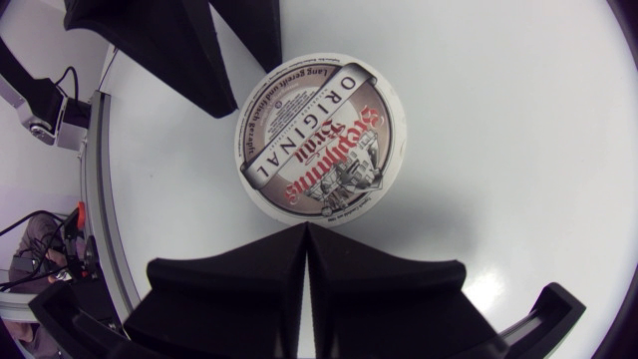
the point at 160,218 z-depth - 17 centimetres
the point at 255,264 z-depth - 6 centimetres
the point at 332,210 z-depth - 11 centimetres
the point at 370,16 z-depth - 12 centimetres
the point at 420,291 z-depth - 4 centimetres
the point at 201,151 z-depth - 15 centimetres
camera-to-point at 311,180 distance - 12 centimetres
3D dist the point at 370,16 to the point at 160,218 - 23 centimetres
